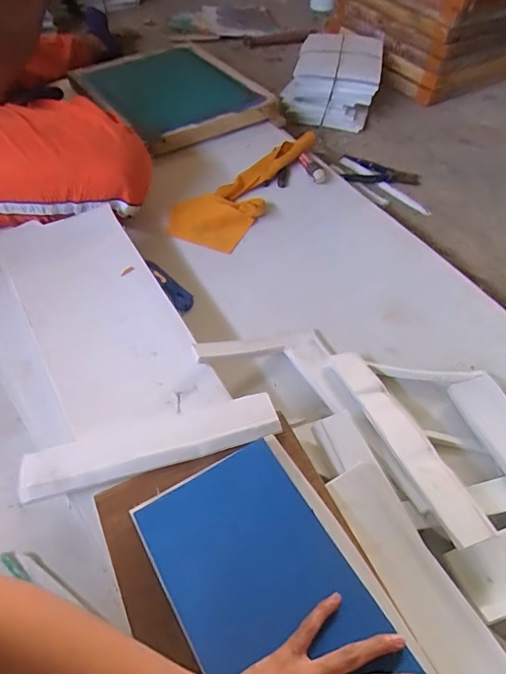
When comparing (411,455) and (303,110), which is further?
(303,110)

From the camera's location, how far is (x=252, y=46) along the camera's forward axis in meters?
1.666

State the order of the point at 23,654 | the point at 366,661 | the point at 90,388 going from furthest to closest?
the point at 90,388, the point at 366,661, the point at 23,654

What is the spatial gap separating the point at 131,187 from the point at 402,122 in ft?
2.813

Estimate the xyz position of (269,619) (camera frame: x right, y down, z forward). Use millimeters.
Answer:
(15, 272, 445)

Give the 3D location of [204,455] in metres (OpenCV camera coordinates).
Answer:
(-0.054, 0.132, 0.512)

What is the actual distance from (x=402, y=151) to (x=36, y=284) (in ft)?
3.124

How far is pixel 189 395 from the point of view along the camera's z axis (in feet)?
1.861

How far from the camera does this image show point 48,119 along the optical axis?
0.791 metres

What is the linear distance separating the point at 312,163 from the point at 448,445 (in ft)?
2.075

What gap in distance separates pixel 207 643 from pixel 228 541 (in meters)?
0.089

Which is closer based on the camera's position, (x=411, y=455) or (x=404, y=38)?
(x=411, y=455)

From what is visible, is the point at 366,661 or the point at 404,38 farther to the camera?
the point at 404,38

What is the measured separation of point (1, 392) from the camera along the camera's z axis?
0.632 metres

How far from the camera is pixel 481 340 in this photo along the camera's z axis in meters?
0.684

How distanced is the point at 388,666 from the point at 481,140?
4.408 ft

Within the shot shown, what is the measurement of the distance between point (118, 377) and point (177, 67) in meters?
1.008

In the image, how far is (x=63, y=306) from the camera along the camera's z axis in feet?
2.245

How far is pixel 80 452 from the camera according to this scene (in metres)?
0.519

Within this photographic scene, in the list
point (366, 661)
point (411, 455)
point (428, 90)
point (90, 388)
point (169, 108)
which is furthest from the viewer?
point (428, 90)

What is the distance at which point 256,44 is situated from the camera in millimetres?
1673

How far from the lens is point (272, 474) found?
1.596 feet

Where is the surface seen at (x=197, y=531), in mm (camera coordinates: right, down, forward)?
(-57, 199, 471)
